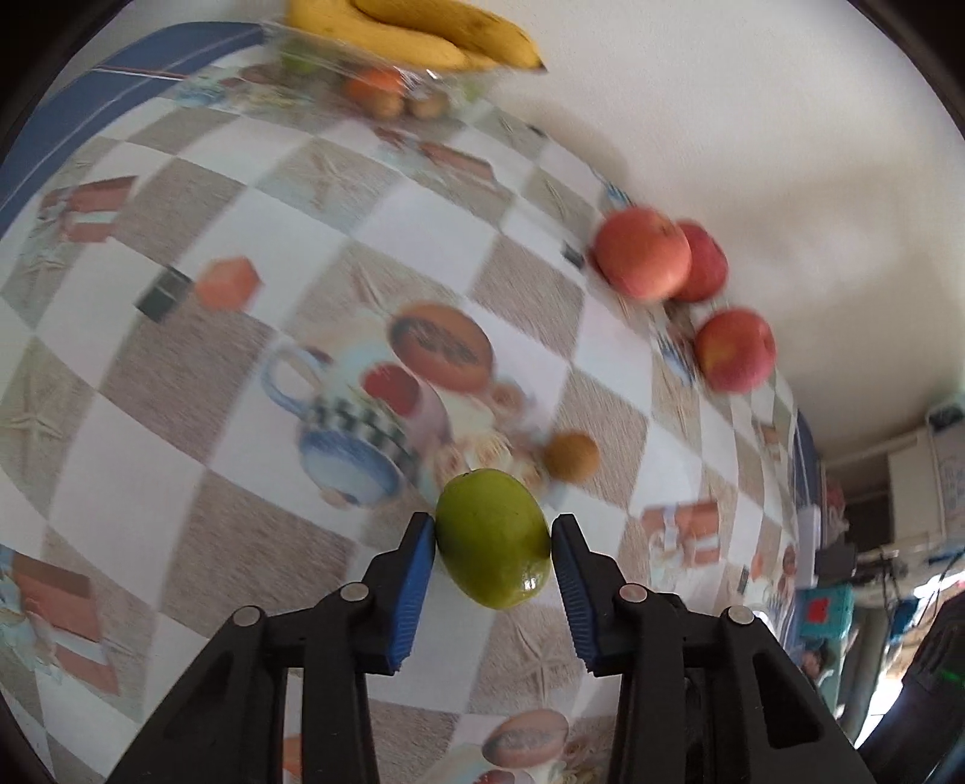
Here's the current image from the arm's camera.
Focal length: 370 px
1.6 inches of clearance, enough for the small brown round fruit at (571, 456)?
yes
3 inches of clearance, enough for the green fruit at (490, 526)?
yes
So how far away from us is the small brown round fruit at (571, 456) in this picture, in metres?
I'd estimate 0.16 metres.
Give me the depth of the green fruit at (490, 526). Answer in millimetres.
107 millimetres, roughly.
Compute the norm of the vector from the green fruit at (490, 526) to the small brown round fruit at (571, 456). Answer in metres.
Around 0.07 metres.
